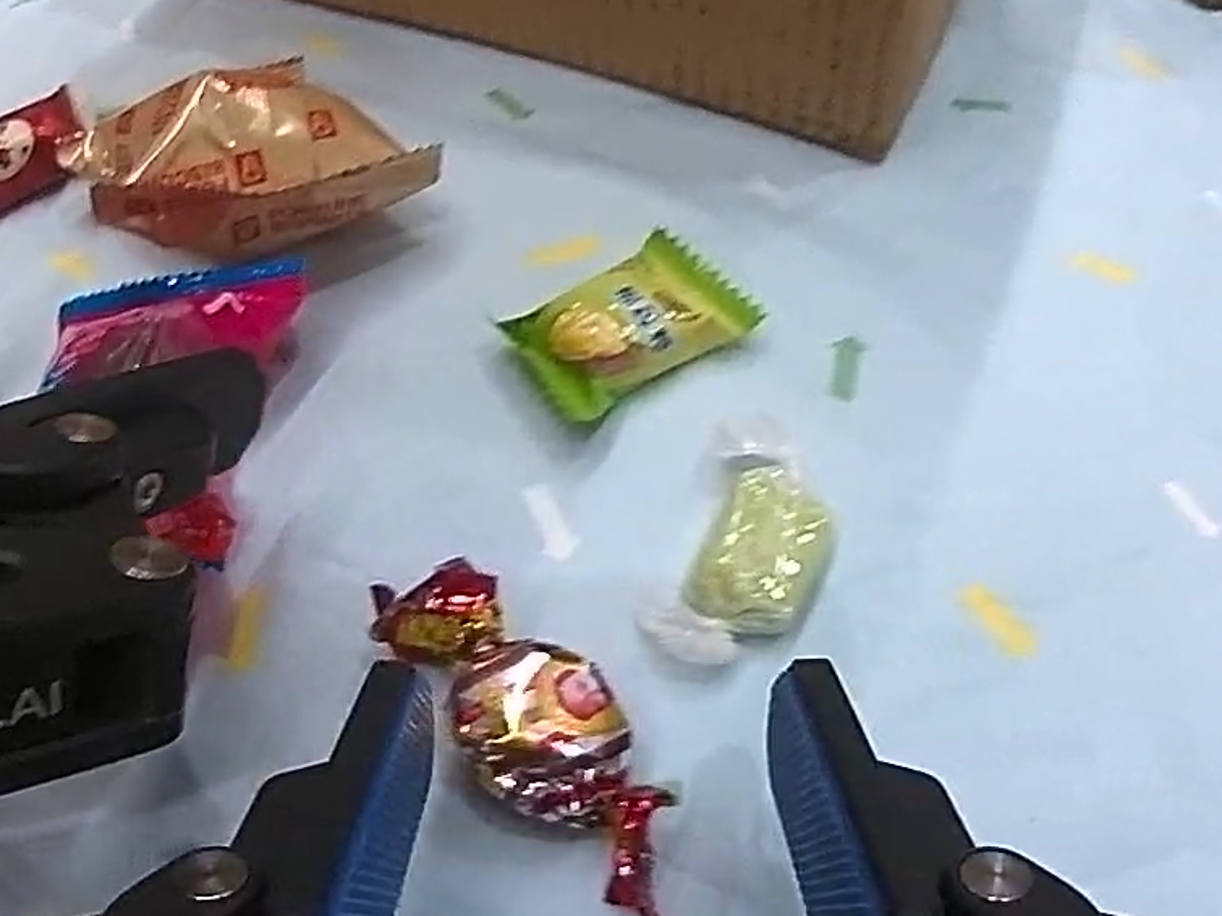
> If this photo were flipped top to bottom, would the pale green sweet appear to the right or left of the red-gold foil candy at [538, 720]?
right
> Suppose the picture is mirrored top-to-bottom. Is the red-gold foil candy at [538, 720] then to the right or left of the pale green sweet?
left
